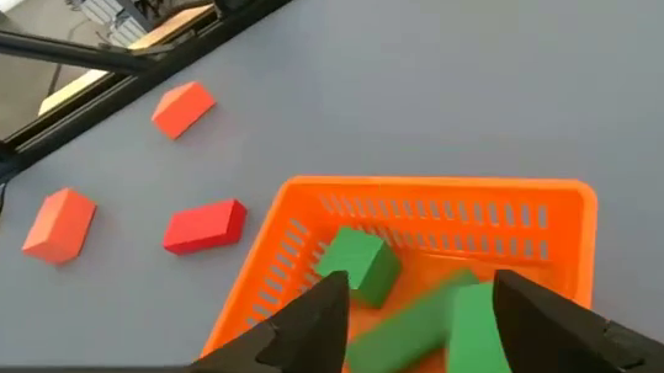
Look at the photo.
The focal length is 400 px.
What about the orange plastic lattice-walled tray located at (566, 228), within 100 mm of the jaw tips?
yes
